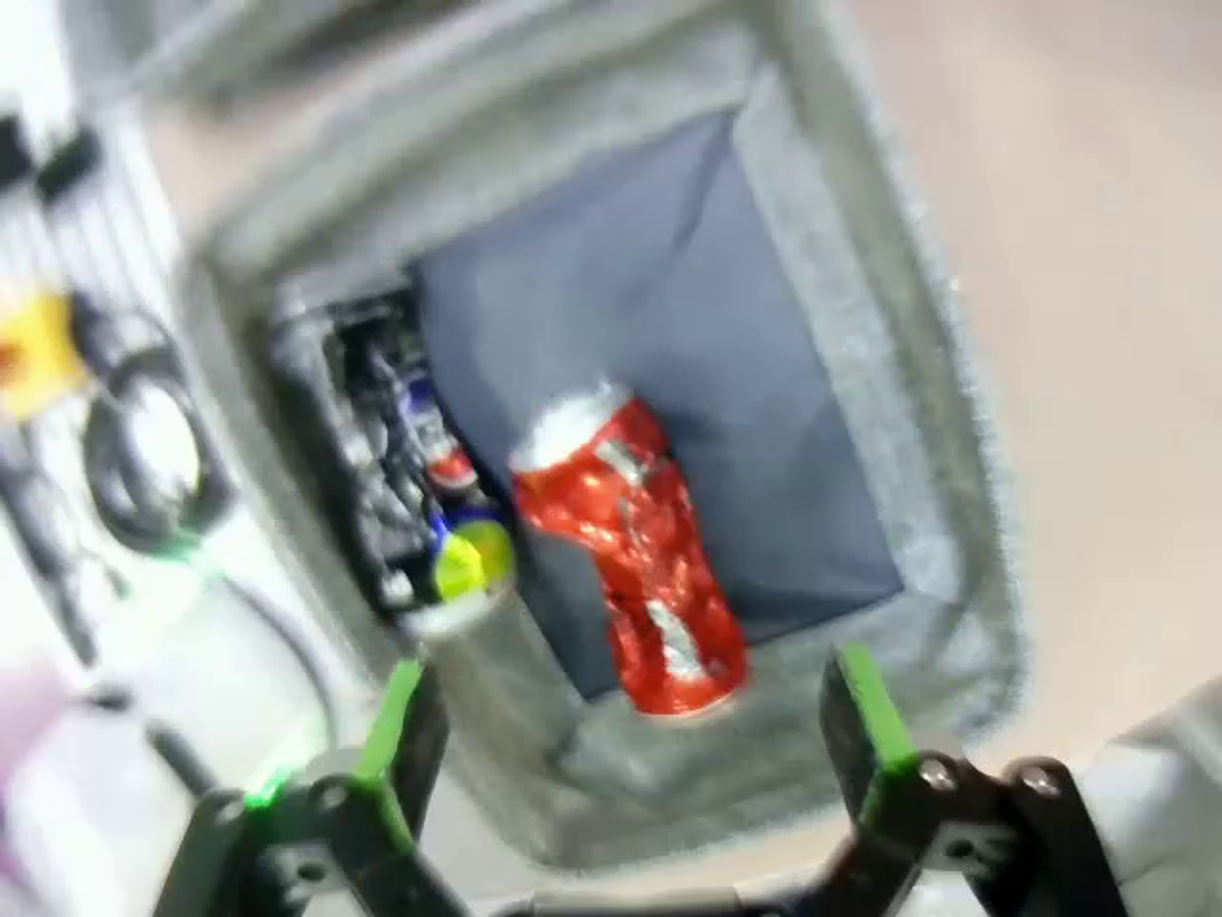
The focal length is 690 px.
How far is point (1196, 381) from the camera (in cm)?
25.5
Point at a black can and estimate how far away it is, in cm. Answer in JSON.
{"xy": [411, 497], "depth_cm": 23.8}
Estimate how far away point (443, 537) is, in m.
0.239
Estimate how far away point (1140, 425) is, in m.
0.264
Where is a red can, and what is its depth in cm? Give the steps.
Position in the image: (631, 554)
Edge pixels: (560, 400), (695, 714)
Size in pixels = √((695 − 560)² + (714 − 400)²) = 342 px
Real size ≈ 12.7 cm
Distance = focal length × real size / size in pixels = 690 × 12.7 / 342 = 25.6 cm
